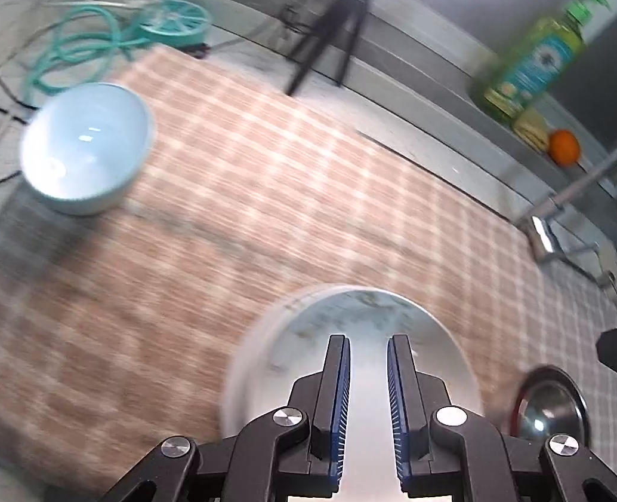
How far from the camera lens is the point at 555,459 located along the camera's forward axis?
0.05 m

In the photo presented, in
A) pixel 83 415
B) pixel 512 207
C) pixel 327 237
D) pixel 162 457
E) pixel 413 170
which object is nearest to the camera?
pixel 162 457

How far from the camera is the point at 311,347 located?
0.25 metres

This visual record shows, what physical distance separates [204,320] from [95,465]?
13.9 centimetres

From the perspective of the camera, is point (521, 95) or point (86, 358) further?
point (521, 95)

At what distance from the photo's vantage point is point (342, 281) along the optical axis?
324mm

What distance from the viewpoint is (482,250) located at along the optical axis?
424 mm

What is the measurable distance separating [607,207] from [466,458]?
2.767ft

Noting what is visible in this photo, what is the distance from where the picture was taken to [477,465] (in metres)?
0.06

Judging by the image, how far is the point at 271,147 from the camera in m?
0.37

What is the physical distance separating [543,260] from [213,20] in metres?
0.62

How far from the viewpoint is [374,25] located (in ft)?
1.69

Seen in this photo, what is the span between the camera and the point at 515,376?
34.9 centimetres

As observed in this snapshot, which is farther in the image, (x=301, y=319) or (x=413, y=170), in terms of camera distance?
(x=413, y=170)

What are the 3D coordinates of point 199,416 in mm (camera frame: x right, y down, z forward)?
(-80, 114, 231)

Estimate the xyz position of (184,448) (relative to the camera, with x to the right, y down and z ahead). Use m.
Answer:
(-0.030, 0.043, 0.071)

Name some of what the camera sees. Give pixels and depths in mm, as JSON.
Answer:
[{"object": "pale blue bowl", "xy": [82, 147], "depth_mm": 260}, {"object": "white bowl", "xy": [265, 367], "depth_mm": 218}, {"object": "steel bowl", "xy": [551, 406], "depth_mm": 270}]

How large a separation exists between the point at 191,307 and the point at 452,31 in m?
0.60
